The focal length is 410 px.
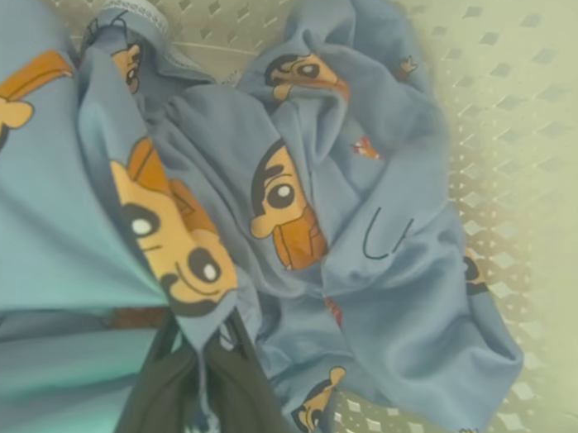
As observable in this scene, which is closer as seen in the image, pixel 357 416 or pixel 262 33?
pixel 262 33

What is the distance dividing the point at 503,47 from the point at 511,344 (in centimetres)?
11.1

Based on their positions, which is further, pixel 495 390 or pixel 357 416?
pixel 357 416

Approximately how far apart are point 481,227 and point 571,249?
0.034m

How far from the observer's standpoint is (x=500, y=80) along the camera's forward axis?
173 millimetres

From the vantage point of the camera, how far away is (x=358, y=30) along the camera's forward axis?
0.174 m

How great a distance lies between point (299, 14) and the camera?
0.162 meters

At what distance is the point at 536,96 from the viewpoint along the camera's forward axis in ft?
0.546

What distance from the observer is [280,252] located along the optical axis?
144mm

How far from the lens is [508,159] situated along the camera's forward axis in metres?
0.181

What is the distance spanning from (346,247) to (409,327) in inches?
1.79

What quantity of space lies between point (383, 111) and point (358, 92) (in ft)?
0.039

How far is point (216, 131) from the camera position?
0.463 feet

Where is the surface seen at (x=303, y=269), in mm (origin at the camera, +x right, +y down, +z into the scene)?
(5, 19, 148)

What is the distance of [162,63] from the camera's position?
163mm

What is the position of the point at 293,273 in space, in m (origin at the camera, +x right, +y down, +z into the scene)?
(0.002, 0.021, 0.147)

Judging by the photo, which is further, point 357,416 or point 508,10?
point 357,416

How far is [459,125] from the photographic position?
194mm

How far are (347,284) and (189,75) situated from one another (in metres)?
0.103

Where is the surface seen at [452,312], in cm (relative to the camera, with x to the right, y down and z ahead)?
(6.3, 3.8, 16.8)

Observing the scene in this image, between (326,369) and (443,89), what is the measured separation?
131 mm
